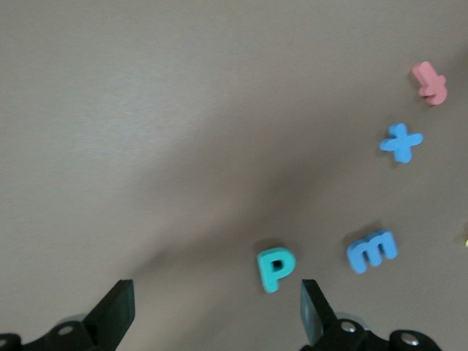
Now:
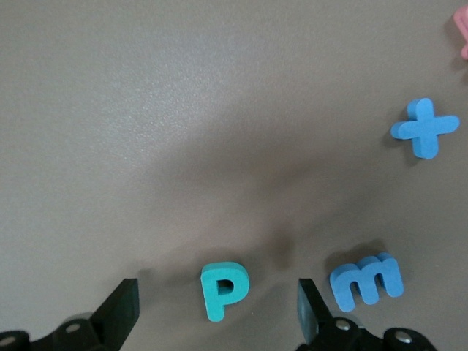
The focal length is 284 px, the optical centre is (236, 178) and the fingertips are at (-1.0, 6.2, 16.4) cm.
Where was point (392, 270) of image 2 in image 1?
[389, 240]
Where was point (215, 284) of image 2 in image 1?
[270, 264]
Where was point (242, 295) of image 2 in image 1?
[290, 269]
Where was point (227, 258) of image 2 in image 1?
[276, 245]
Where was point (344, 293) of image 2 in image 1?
[358, 260]
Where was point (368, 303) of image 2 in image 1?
[374, 265]
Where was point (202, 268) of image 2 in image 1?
[257, 254]
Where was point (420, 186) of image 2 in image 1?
[401, 181]
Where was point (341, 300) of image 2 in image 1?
[356, 265]
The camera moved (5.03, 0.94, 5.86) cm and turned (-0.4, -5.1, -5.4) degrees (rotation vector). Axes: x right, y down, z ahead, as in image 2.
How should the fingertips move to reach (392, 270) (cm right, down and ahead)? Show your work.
In image 1: (389, 240)
Lens distortion: small, but the parallax is too slight for a reliable depth
Depth ≈ 15.2 cm
Right of the camera = (x - centre x) · depth / focal length = (392 - 236) · 15.2 / 284 = 8.3 cm
Down from the camera = (y - centre y) · depth / focal length = (270 - 178) · 15.2 / 284 = 4.9 cm
From the fingertips = (right, down, depth) - fingertips = (8.3, 4.9, 15.2) - (-1.0, 6.2, 16.4) = (9.3, -1.3, -1.2) cm
Would the fingertips close on that exact spot? no
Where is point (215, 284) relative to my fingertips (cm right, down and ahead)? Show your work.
In image 1: (270, 264)
Lens distortion: small
Without the rotation = (270, 264) rotated by (0.4, 5.1, 5.4) degrees = (288, 267)
Disparity in x = 288 - 215 = 73 px
Pixels from centre = 288 - 236 = 52 px
Depth = (focal length · move right - pixels from centre · move ahead) / disparity = (284 · 5.03 - 52 · 5.86) / 73 = (1428.52 - 304.72) / 73 = 1123.8 / 73 = 15.4 cm
Right of the camera = (x - centre x) · depth / focal length = (215 - 236) · 15.4 / 284 = -1.1 cm
Down from the camera = (y - centre y) · depth / focal length = (284 - 178) · 15.4 / 284 = 5.7 cm
From the fingertips = (right, down, depth) - fingertips = (-1.1, 5.7, 15.4) - (-1.0, 6.2, 16.4) = (-0.1, -0.5, -1.0) cm
Would the fingertips close on that exact spot? yes
